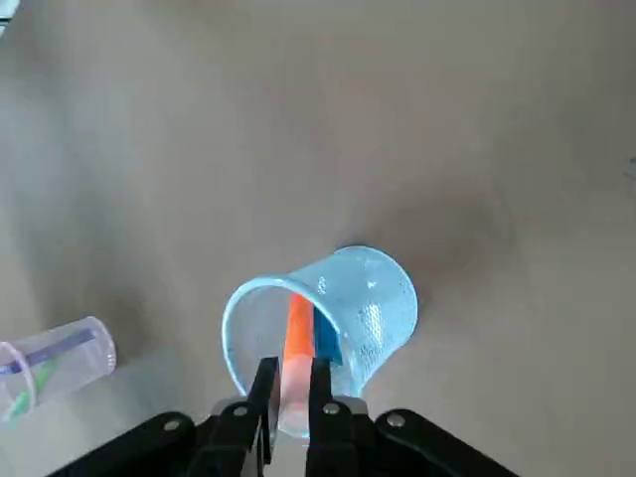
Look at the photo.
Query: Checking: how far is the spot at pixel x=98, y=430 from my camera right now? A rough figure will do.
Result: 564 millimetres
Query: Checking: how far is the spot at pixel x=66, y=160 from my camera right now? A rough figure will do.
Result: 472 millimetres
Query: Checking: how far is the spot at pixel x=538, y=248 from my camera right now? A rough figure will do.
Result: 216 millimetres
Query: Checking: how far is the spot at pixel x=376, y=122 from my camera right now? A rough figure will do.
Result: 253 millimetres
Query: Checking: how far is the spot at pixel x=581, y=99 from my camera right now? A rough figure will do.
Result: 193 millimetres
